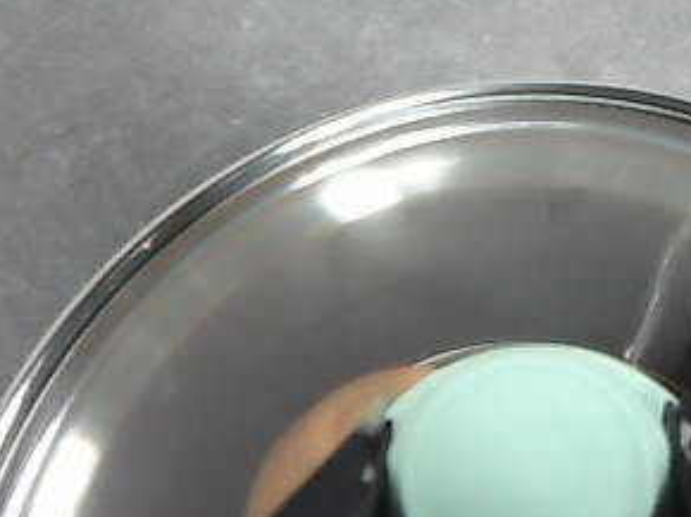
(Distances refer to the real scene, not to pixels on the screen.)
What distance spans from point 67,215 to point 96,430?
199 mm

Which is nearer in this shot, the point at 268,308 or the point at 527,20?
the point at 268,308

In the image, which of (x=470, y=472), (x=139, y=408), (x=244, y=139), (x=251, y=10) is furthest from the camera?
(x=251, y=10)

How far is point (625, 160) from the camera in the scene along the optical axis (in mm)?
177

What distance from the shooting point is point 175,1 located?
1.282 ft

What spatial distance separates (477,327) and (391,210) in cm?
2.4

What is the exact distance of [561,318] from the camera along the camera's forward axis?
0.180m

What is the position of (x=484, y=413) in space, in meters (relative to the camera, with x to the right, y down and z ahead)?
(0.014, 0.016, 0.112)

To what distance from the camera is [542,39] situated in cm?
36.4

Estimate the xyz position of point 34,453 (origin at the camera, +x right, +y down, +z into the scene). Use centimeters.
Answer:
(-4.3, 2.7, 16.4)

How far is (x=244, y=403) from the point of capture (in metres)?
0.173

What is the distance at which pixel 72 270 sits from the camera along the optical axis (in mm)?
347

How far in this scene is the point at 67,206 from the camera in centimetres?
35.8

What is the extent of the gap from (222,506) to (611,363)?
0.072m

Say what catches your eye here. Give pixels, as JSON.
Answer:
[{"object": "potato", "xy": [322, 451]}]

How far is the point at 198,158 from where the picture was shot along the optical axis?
359mm

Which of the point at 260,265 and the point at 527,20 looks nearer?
the point at 260,265
